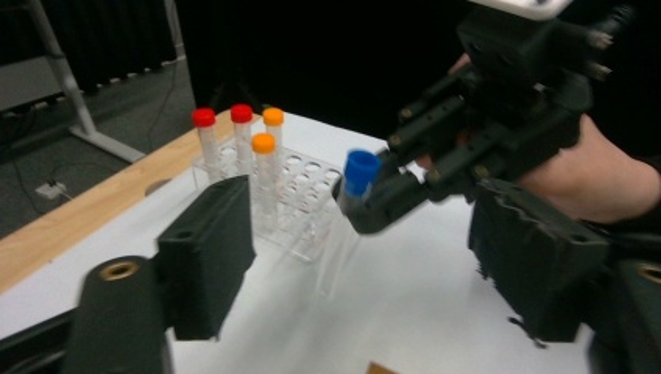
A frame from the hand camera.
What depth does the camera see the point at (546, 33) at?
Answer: 5.7 in
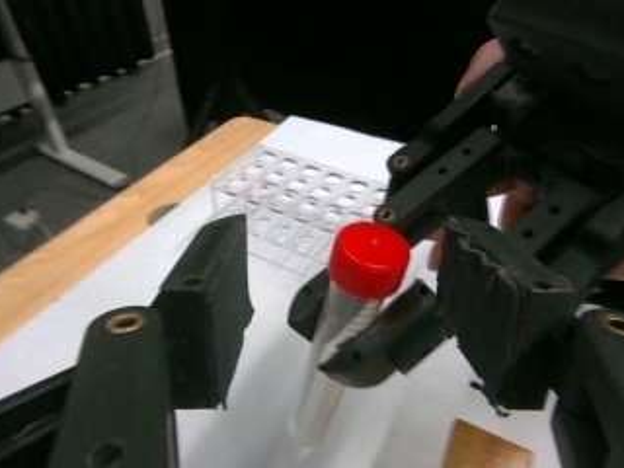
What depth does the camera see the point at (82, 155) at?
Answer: 68.4 in
